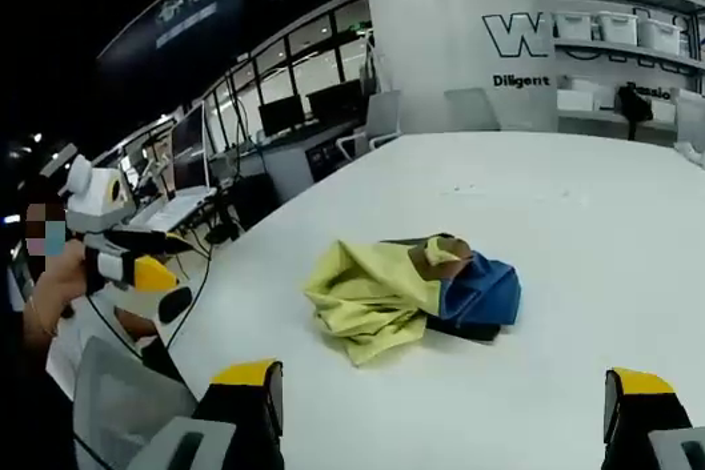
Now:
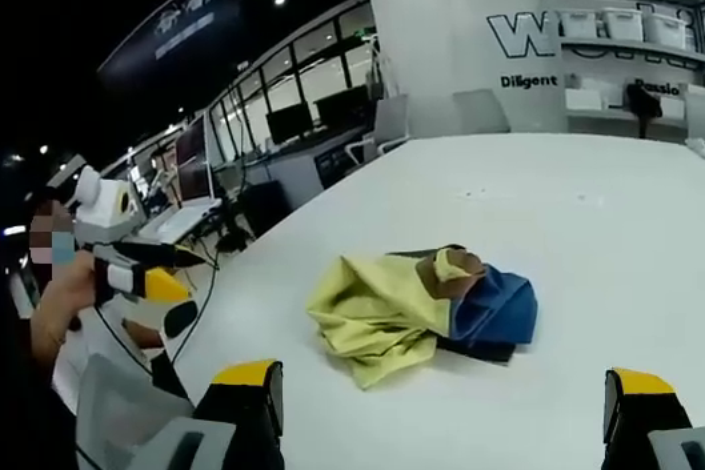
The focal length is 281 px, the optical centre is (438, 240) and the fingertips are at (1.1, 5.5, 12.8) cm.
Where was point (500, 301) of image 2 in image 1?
[487, 284]
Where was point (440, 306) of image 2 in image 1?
[431, 287]
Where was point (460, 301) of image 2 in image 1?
[450, 282]
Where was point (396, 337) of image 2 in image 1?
[389, 317]
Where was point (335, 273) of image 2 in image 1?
[332, 257]
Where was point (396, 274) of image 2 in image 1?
[390, 259]
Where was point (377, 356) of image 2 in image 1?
[371, 335]
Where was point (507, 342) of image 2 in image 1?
[492, 323]
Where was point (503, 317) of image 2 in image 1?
[489, 299]
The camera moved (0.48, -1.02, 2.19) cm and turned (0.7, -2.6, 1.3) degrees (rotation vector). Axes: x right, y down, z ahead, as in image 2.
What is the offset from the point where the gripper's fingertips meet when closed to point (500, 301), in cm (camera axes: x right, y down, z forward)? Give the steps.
Same point in image 1: (487, 284)
Lens distortion: too large to triangulate
Depth ≈ 26.2 cm
Right of the camera ≈ 6.0 cm
Down from the camera ≈ 5.9 cm
Offset = (right, down, depth) - fingertips = (6.0, 5.9, 26.2) - (1.1, 5.5, 12.8) = (4.9, 0.4, 13.4) cm
Between the fingers? no
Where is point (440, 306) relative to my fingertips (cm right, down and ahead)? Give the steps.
Same point in image 1: (431, 287)
Lens distortion: too large to triangulate
Depth ≈ 24.5 cm
Right of the camera = (x - centre x) × depth / focal length = (440 - 438) × 24.5 / 281 = 0.2 cm
Down from the camera = (y - centre y) × depth / focal length = (306 - 240) × 24.5 / 281 = 5.8 cm
Offset = (right, down, depth) - fingertips = (0.2, 5.8, 24.5) - (1.1, 5.5, 12.8) = (-0.9, 0.3, 11.7) cm
Between the fingers? no
